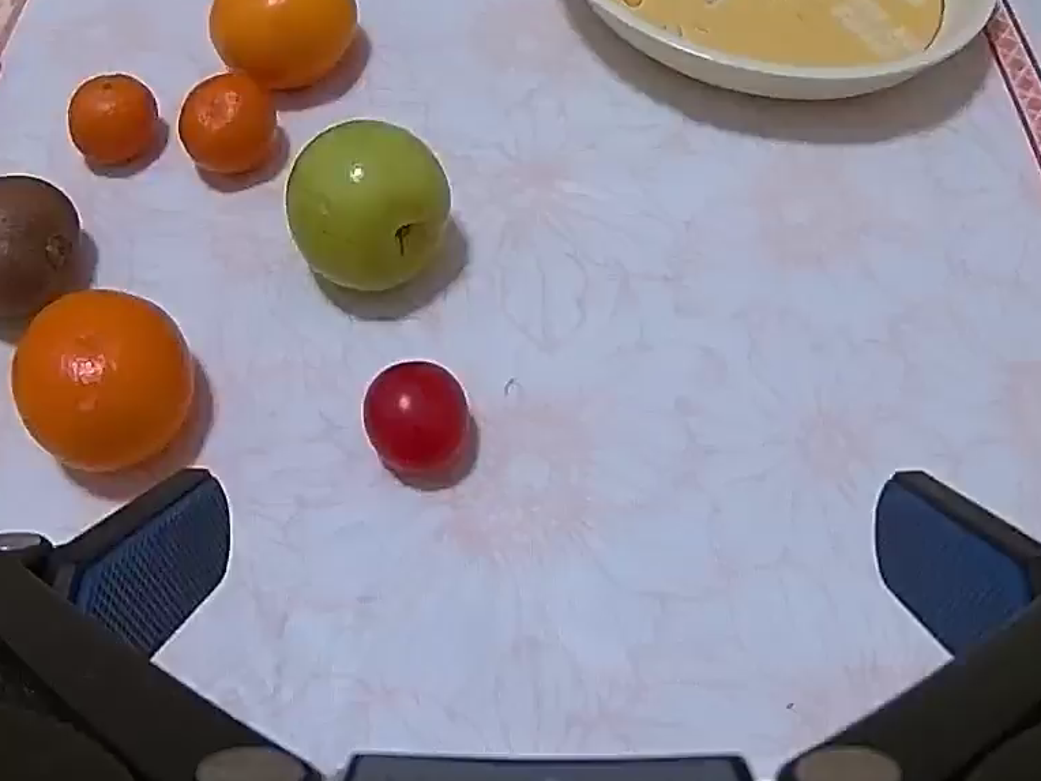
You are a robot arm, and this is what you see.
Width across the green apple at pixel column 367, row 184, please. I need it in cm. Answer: about 5.3 cm
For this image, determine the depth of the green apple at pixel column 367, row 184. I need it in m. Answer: about 0.312 m
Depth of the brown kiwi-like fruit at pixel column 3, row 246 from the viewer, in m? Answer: about 0.313 m
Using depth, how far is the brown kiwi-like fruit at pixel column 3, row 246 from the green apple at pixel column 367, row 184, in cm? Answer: about 13.1 cm
